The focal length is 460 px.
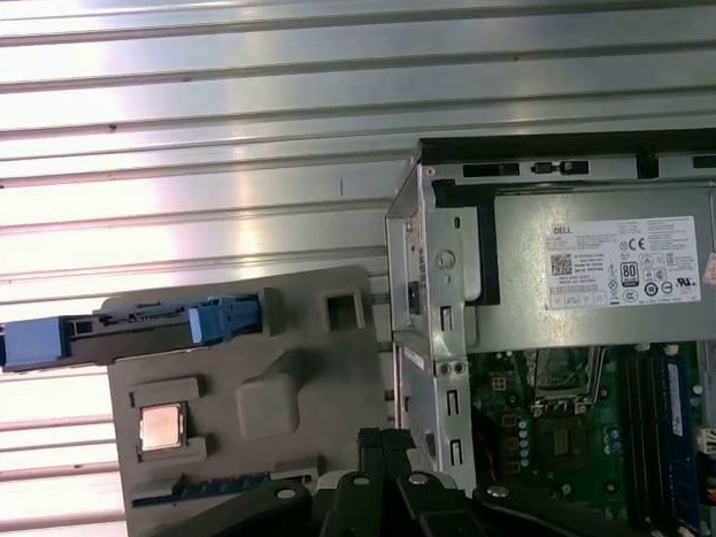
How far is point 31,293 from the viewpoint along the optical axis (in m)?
0.371

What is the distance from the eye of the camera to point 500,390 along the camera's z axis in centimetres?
35.8

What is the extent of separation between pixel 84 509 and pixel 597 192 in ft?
1.430

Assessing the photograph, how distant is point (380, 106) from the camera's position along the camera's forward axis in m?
0.388

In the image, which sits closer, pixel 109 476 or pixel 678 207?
pixel 678 207

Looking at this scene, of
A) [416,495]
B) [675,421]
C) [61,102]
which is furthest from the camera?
[61,102]

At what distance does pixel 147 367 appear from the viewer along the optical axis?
36.0cm

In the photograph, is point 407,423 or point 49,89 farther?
point 49,89

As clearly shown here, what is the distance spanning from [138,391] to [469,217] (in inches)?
11.45

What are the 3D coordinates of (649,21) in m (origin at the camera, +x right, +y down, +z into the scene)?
(0.255, -0.216, 0.401)

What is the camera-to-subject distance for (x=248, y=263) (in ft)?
1.238

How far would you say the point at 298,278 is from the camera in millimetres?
372

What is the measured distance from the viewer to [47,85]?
1.249 feet

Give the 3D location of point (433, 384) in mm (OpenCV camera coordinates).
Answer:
(34, 53, 206)

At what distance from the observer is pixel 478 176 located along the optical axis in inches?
8.48

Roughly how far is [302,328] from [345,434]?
0.092 meters

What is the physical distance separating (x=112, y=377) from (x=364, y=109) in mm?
302

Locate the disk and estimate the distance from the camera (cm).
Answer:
(138, 329), 21.9 cm
